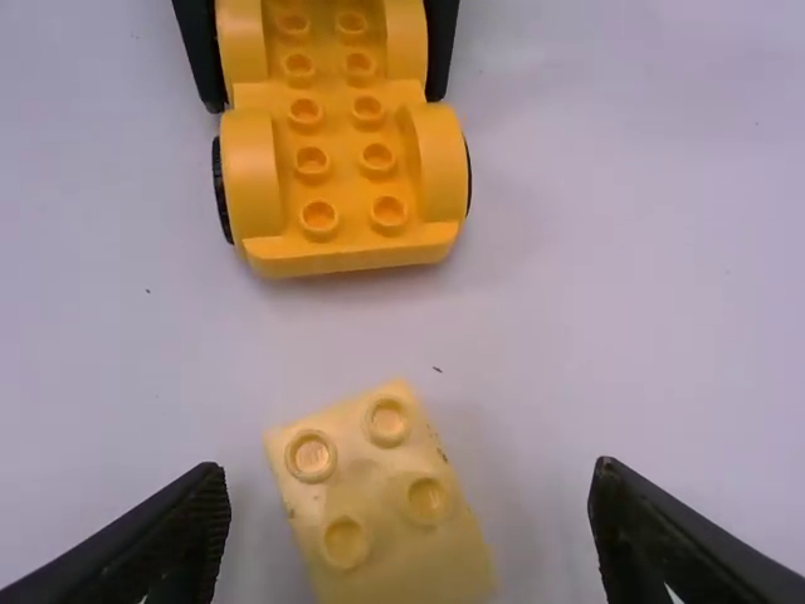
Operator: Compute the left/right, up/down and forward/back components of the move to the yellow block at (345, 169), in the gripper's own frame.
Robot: left: 15 millimetres, then up: 50 millimetres, then forward: 54 millimetres
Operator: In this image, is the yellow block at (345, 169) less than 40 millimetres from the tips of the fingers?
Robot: nope
